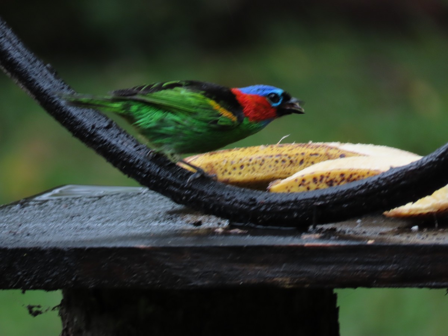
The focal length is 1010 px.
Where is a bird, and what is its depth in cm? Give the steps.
Location: (193, 112)
Opposite edges: (64, 98), (302, 112)
Apparent size = sqrt((302 - 64)^2 + (112 - 98)^2) = 238 px
Actual size: about 13.0 cm
Distance = focal length * actual size / apparent size = 1010 * 13.0 / 238 = 55.2 cm
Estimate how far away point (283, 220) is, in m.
0.484
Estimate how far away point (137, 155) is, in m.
0.513
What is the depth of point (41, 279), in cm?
46.1
